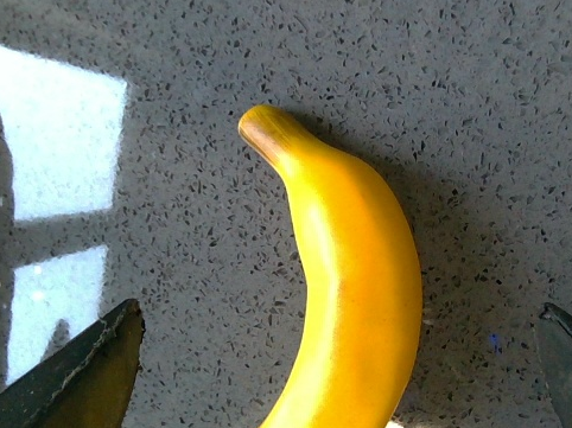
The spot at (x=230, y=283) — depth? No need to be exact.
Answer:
18 cm
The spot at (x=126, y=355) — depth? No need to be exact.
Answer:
9 cm
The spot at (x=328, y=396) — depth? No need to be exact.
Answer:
14 cm
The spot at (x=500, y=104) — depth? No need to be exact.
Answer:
15 cm
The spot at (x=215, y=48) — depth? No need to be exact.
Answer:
17 cm
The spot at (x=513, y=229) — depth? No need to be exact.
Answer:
15 cm
